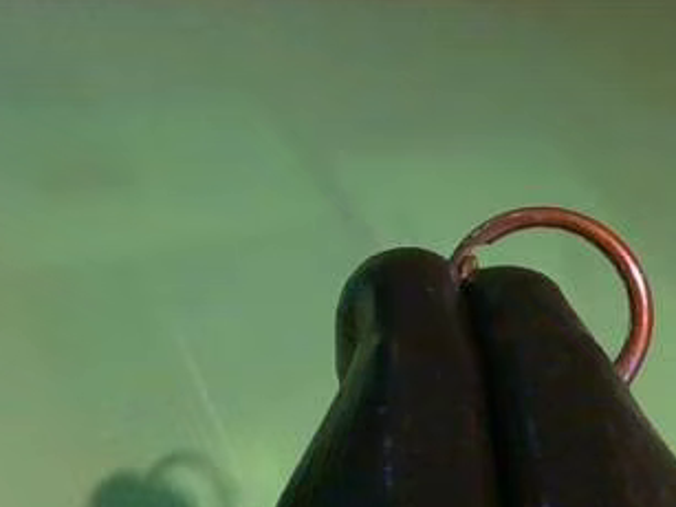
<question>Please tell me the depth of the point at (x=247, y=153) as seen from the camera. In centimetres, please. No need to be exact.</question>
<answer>Roughly 34 cm</answer>
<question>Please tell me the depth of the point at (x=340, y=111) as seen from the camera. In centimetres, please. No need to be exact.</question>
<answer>Roughly 37 cm</answer>
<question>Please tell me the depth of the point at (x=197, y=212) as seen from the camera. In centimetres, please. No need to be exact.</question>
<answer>Roughly 31 cm</answer>
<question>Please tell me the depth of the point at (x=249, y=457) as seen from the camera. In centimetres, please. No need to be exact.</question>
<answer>Roughly 26 cm</answer>
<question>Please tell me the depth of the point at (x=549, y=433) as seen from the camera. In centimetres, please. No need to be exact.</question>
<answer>Roughly 7 cm</answer>
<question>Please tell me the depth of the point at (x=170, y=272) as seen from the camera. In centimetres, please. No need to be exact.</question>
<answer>Roughly 29 cm</answer>
